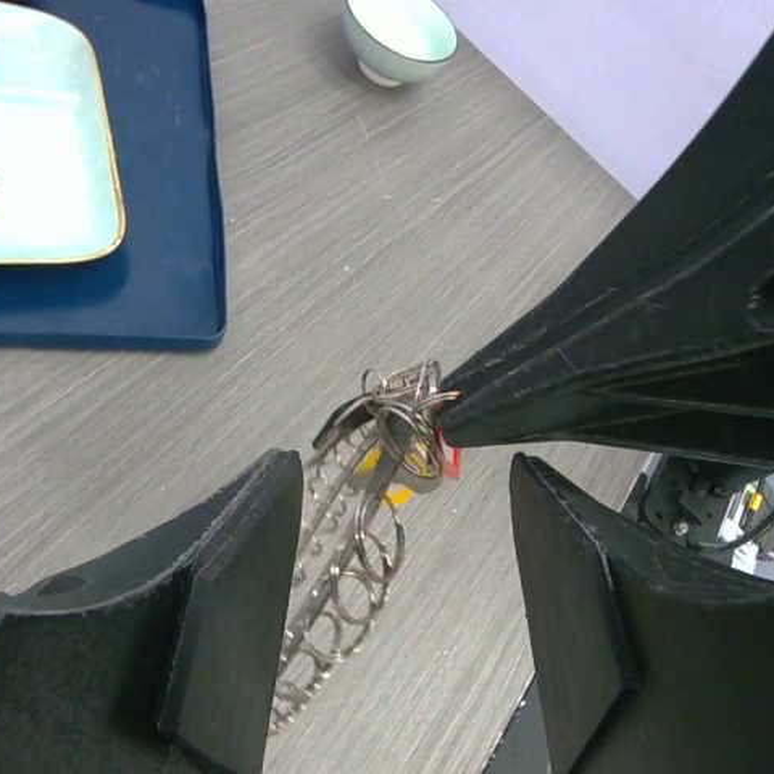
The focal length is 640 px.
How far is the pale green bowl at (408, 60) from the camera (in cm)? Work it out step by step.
Actual size ≈ 10.1 cm
Edges: (350, 43), (457, 43)
Apparent size = 457 - 350 = 107 px
Depth = focal length · actual size / apparent size = 640 · 10.1 / 107 = 60.4 cm
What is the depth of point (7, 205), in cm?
38.5
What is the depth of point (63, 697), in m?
0.054
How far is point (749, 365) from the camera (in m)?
0.121
